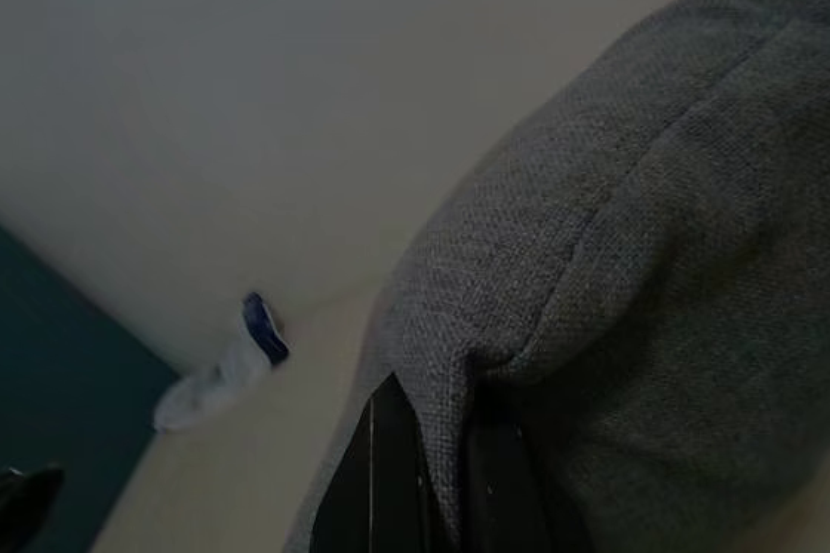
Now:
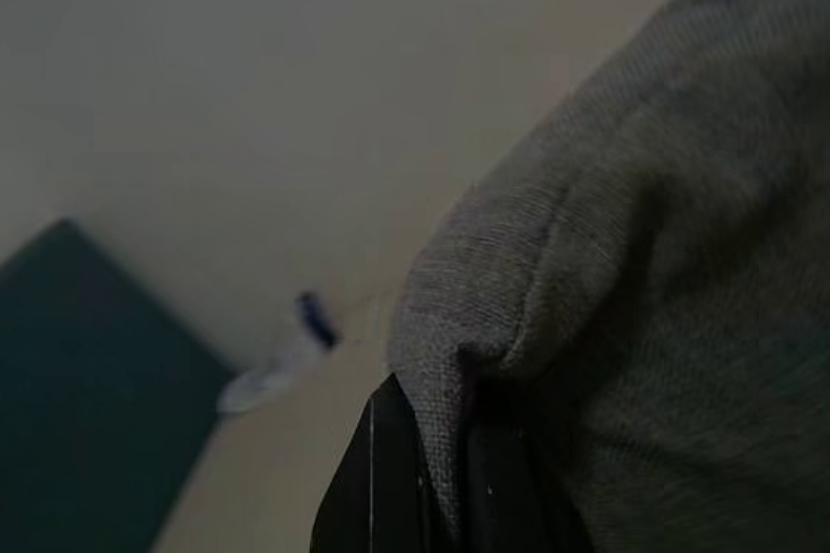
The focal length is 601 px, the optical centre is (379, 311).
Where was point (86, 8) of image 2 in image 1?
out of view
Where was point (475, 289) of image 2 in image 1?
moved
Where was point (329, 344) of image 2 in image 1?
[274, 358]
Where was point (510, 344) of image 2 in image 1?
on the gripper
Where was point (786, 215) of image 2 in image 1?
moved
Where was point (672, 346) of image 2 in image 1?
moved
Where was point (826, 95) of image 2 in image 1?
moved
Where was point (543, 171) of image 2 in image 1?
on the gripper
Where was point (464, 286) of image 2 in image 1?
moved
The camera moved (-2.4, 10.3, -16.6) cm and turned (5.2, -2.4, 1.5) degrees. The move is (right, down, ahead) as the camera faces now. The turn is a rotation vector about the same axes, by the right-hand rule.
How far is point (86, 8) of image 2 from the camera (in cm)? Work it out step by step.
Match in image 1: out of view, so can't triangulate
Depth by eye: about 90.5 cm
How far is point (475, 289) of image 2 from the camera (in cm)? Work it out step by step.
Match in image 1: it moved, so can't triangulate
Depth by eye: about 8.4 cm
